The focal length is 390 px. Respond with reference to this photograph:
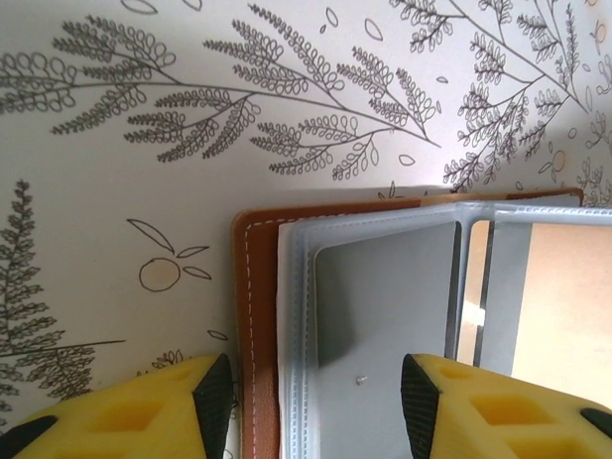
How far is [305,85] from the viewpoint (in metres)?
0.095

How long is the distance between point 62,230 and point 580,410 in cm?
9.7

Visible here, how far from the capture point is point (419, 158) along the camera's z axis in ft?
0.388

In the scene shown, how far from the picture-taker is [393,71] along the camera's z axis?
0.108 metres

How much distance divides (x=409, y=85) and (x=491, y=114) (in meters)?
0.040

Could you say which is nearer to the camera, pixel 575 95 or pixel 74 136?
pixel 74 136

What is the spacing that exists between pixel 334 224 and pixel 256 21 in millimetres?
49

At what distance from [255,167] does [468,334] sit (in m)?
0.095

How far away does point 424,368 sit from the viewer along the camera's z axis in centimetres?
7.9

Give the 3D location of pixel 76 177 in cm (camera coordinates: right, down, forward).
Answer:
(-4.4, -1.0, 7.4)

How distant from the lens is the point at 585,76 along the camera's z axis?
15.7 centimetres

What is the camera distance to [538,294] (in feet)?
0.456

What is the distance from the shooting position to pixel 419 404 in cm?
8.1

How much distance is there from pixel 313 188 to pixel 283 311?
1.28 inches

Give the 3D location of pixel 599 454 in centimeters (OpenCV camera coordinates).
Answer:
(4.0, 3.1, 5.2)

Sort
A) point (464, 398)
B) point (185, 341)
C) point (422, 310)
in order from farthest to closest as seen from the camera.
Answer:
point (422, 310) > point (185, 341) > point (464, 398)

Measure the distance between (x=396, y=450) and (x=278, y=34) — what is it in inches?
4.96

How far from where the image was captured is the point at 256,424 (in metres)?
0.102

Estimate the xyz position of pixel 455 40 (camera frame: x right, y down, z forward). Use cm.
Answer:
(4.6, -5.8, 11.7)

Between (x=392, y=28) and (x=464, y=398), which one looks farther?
(x=392, y=28)

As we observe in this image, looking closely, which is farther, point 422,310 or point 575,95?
point 575,95

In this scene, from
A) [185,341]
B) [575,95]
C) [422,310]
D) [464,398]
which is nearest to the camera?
[464,398]

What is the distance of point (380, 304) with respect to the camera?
0.352ft
